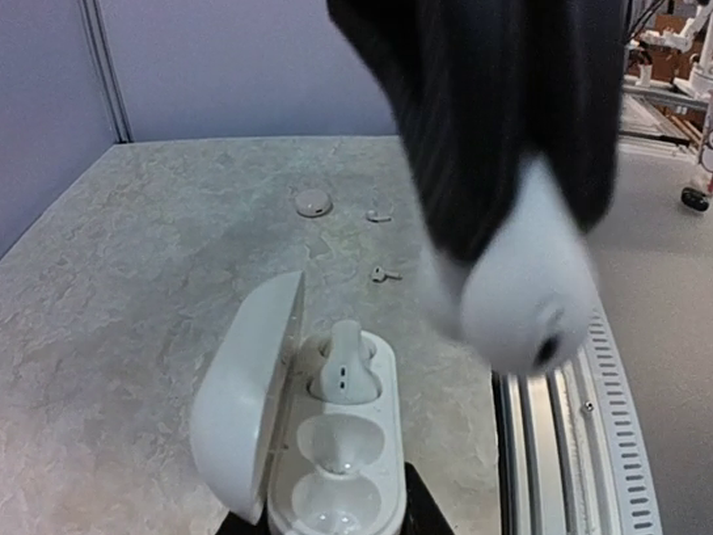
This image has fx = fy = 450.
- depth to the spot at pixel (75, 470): 317 millimetres
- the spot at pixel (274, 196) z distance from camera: 643 millimetres
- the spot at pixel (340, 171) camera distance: 697 millimetres
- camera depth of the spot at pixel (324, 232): 573 millimetres
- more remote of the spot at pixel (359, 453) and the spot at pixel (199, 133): the spot at pixel (199, 133)
